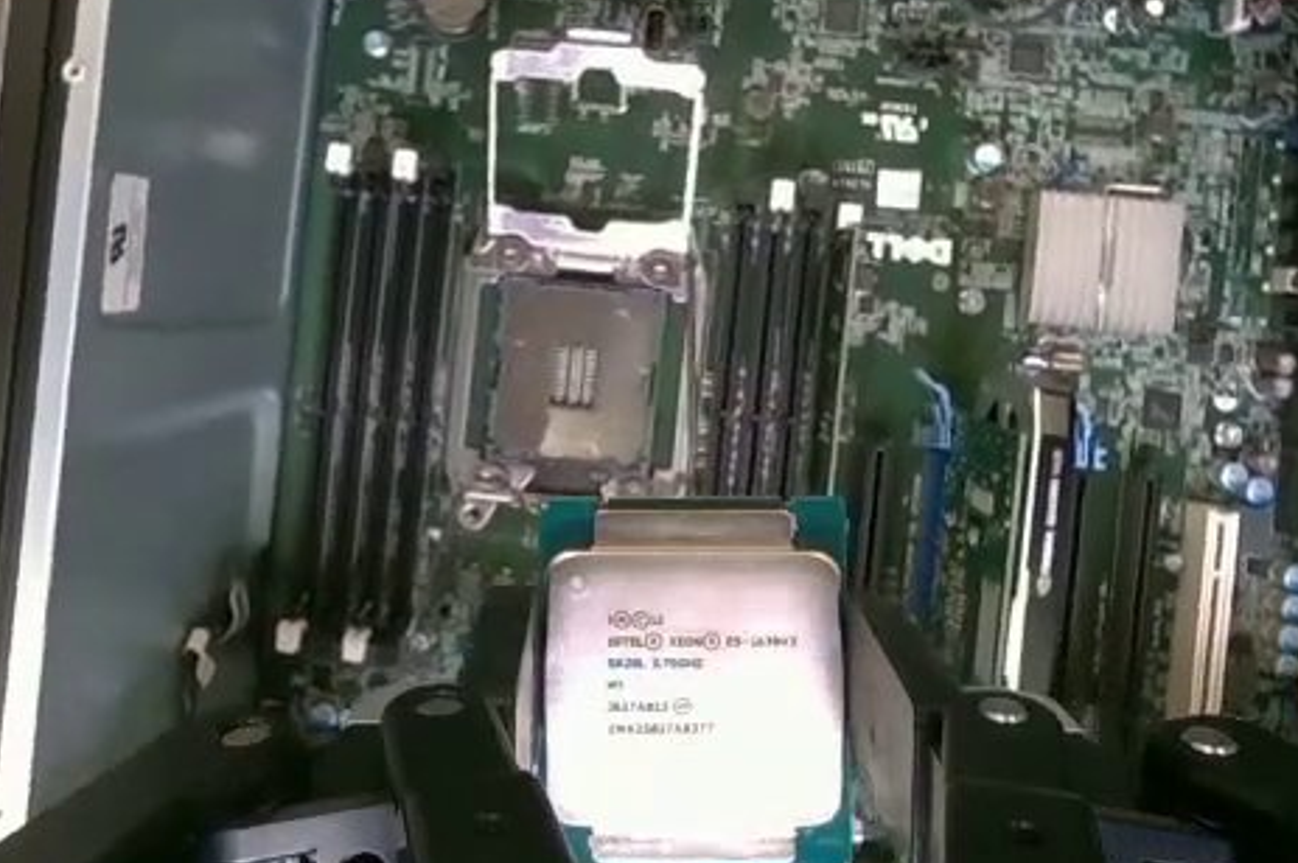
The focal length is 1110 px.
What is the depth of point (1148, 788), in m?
0.11
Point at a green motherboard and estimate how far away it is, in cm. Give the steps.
Location: (705, 217)
Edges: (302, 308), (1280, 336)
Size in the image = sqrt((1280 - 302)^2 + (336 - 308)^2) = 978 px
Physical size ≈ 30.5 cm
Distance from the camera = focal length * physical size / size in the image = 1110 * 30.5 / 978 = 34.6 cm
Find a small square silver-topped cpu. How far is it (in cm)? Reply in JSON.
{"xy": [693, 713], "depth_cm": 15.2}
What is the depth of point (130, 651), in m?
0.27
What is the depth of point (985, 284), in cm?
34.4
